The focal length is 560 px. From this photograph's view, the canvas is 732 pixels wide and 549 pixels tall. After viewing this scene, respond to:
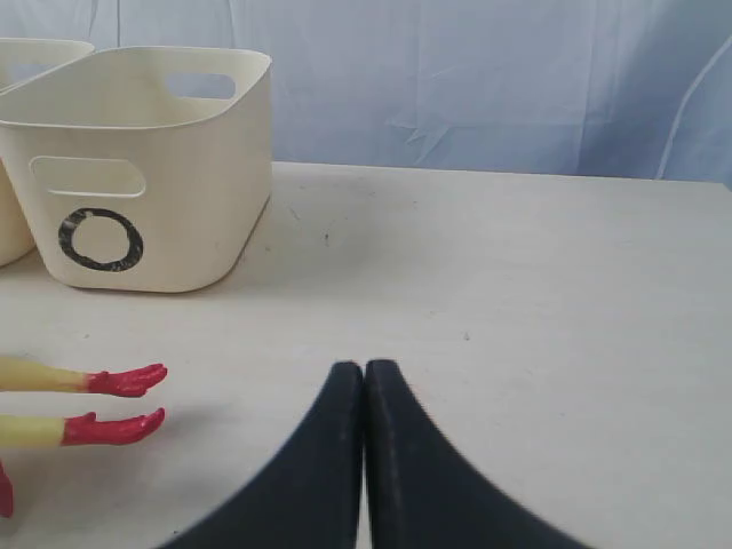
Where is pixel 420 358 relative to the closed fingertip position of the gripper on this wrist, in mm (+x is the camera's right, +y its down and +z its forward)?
(41, 45, 282)

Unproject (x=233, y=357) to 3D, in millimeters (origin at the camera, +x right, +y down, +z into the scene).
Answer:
(-92, 75, 400)

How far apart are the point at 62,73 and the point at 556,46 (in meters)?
0.57

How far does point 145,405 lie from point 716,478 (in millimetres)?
341

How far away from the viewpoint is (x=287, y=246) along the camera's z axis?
1.747 feet

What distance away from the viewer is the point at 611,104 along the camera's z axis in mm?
759

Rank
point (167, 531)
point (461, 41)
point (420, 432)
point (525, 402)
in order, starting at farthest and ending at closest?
1. point (461, 41)
2. point (525, 402)
3. point (167, 531)
4. point (420, 432)

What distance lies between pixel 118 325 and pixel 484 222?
13.93 inches

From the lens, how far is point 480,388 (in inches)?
14.90

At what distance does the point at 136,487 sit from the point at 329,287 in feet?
0.70

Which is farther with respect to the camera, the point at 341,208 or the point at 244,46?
the point at 244,46

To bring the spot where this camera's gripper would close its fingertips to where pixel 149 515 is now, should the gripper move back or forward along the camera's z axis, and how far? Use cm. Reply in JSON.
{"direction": "forward", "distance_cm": 17.7}

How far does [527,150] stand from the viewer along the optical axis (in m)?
0.81

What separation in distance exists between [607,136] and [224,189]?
56.8cm

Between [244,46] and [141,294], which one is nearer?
[141,294]

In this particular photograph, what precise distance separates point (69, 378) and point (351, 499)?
0.29 meters

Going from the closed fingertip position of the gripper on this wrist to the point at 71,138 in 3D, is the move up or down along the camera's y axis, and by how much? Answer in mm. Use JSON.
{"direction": "up", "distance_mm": 108}

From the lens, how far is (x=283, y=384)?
377mm

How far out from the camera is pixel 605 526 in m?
0.30

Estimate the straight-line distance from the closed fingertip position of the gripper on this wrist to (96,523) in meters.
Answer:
0.24

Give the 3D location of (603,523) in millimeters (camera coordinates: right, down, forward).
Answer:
(125, 143, 298)

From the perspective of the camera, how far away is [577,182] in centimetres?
66.5

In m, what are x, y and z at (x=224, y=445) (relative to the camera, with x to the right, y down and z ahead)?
(-0.082, 0.115, 0.335)

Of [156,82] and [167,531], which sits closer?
[167,531]

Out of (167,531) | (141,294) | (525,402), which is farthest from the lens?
(141,294)

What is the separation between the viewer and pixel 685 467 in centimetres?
32.8

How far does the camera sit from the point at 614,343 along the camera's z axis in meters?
0.42
